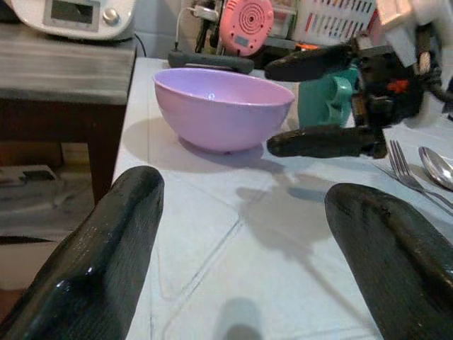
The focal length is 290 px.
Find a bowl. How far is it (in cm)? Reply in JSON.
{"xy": [224, 111], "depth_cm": 23.8}
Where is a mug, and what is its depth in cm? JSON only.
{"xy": [324, 97], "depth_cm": 32.0}
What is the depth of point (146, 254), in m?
0.084
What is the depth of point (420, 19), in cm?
14.5
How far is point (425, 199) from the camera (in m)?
0.277
